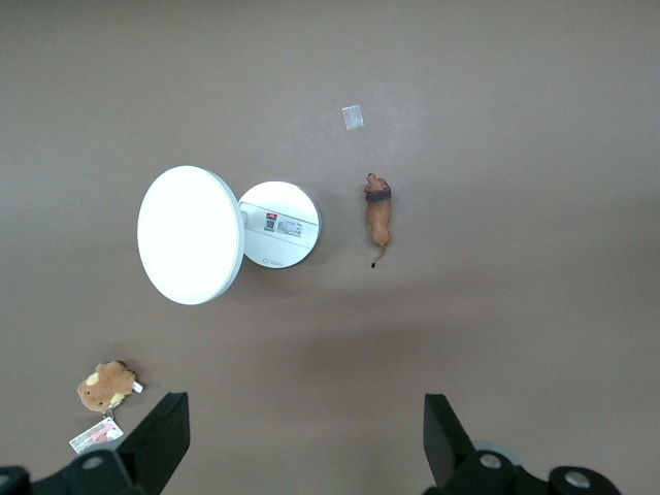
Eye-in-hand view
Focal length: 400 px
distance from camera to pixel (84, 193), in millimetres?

That's 583 mm.

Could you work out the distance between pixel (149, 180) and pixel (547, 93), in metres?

Close to 0.563 m.

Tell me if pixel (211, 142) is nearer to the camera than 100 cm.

Yes.

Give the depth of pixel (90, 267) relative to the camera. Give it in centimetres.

Depth: 59.8 cm.

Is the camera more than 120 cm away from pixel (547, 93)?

No.

